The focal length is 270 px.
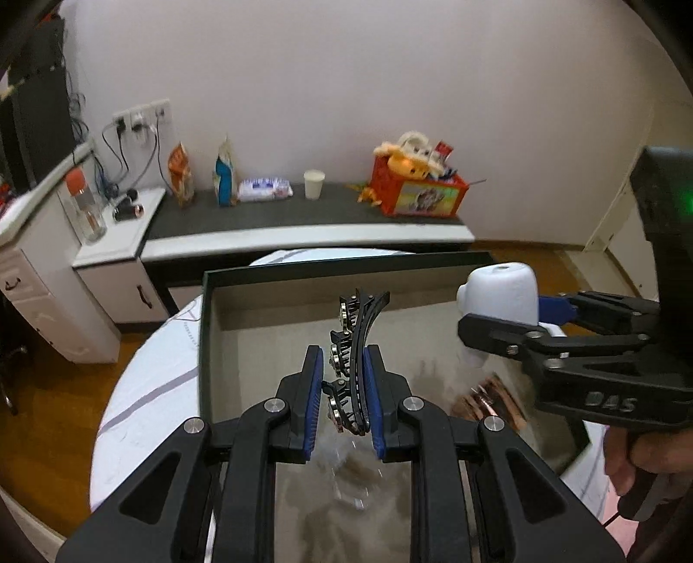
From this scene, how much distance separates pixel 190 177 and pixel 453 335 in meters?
0.942

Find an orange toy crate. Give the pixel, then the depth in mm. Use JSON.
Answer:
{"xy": [418, 190], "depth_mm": 865}

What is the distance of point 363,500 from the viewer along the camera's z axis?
14.2cm

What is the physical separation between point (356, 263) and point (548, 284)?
6.471 ft

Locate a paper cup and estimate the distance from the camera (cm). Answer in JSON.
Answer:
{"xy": [313, 184], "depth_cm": 88.7}

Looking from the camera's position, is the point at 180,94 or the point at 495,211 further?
the point at 495,211

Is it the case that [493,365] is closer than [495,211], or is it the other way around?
[493,365]

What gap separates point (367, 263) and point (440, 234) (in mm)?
780

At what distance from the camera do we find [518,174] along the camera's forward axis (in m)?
1.157

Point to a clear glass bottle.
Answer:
(346, 467)

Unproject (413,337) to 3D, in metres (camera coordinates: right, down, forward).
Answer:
(0.069, 0.049, 0.239)

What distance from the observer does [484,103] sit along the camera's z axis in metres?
0.831

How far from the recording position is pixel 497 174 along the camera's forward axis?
1.143 meters

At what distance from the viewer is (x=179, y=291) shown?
0.798 m

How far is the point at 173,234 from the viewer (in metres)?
0.725

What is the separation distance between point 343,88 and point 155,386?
0.967m

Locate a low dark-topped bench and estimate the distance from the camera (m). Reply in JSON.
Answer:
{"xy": [302, 208], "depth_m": 0.885}

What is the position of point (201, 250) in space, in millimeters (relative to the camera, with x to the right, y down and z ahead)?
(-405, -99, 701)

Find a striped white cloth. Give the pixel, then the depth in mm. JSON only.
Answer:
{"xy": [147, 389], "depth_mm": 167}

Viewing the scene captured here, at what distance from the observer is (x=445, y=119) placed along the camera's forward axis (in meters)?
0.884

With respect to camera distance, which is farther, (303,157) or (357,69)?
(303,157)

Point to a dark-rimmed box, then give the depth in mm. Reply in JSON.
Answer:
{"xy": [346, 264], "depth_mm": 219}

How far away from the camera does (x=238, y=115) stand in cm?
73.2
